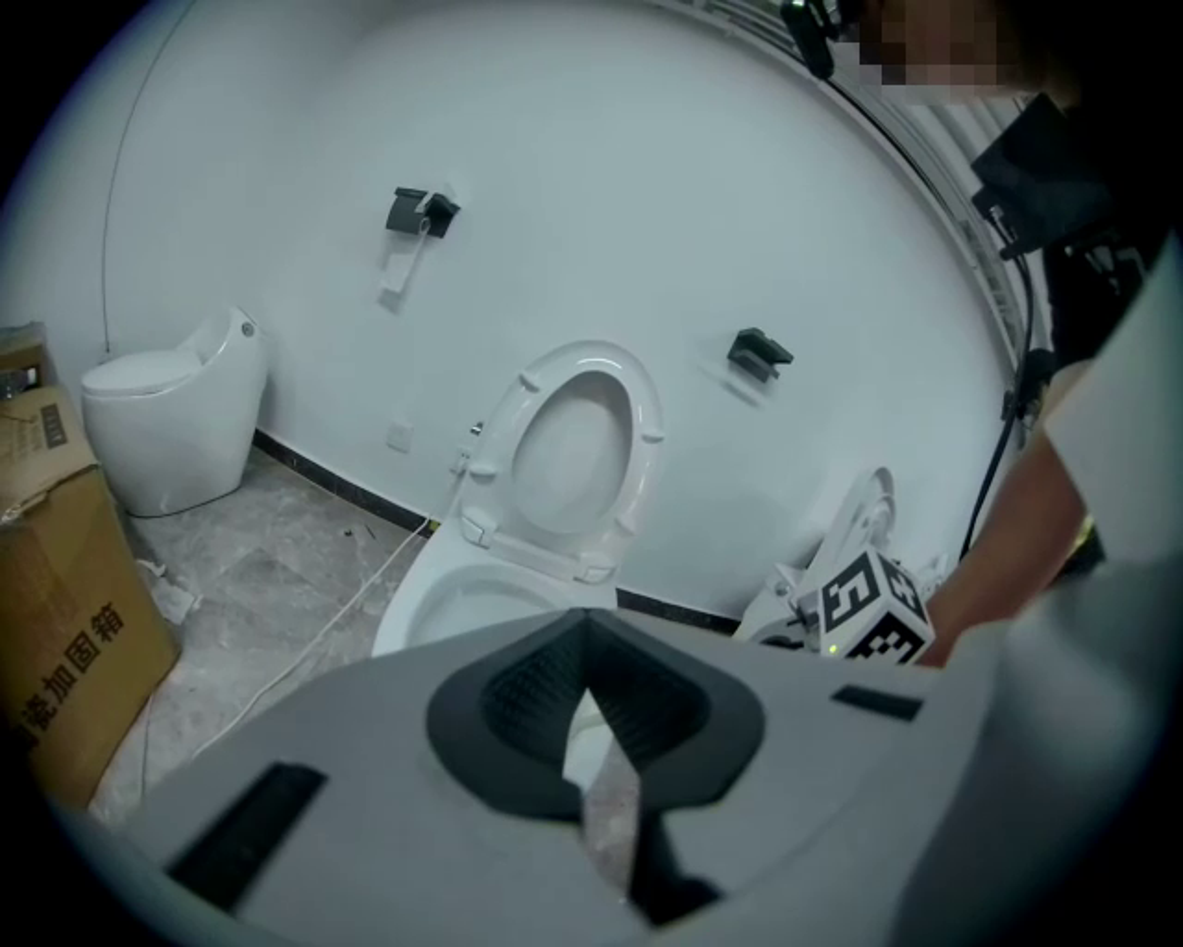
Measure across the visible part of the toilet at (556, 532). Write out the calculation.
True span ≈ 34.7 cm
Endpoints: (463, 483), (618, 565)
Span in pixels = √((618 − 463)² + (565 − 483)²) = 175 px
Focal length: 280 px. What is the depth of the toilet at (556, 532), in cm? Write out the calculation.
Depth = focal length × true span / span in pixels = 280 × 34.7 / 175 = 55.5 cm
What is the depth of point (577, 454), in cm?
57.6
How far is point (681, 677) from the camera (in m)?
0.06
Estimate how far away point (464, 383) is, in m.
0.80
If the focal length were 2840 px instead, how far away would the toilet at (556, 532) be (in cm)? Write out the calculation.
Depth = focal length × true span / span in pixels = 2840 × 34.7 / 175 = 563.1 cm
